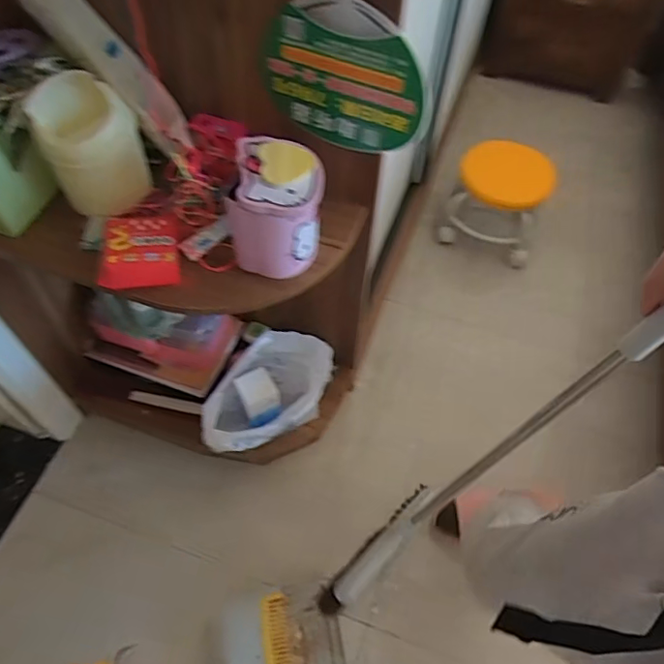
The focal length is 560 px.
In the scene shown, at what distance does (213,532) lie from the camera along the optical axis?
122.9cm

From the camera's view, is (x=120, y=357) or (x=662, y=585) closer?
(x=662, y=585)

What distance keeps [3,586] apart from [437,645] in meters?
0.917

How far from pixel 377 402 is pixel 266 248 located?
74.4 centimetres

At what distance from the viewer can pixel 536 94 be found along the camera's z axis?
2101 millimetres

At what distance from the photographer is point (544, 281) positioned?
164.6 centimetres

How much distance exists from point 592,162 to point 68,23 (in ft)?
5.297

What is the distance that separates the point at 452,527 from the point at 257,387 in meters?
0.524

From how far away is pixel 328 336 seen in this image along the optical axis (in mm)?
1297

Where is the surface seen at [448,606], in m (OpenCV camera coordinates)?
(0.243, 0.572, 1.164)

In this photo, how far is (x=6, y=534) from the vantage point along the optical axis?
1.225 meters

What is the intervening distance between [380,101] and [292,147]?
4.97 inches

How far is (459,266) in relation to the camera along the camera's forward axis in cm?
165.3

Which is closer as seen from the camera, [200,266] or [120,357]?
[200,266]

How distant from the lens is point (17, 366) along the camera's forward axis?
109.5 cm

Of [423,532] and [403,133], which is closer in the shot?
[403,133]

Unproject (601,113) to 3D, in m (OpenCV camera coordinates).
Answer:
(0.976, -0.790, 2.022)

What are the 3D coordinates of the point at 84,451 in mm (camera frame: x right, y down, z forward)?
(-607, 294, 1371)

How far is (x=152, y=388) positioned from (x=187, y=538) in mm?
337

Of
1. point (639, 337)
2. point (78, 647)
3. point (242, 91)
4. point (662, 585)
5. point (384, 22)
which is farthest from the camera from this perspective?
point (78, 647)

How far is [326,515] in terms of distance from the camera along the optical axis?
128.3cm

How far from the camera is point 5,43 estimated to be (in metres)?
0.775

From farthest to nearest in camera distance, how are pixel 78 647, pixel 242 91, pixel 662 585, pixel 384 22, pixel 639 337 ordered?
pixel 78 647 > pixel 242 91 > pixel 384 22 > pixel 639 337 > pixel 662 585
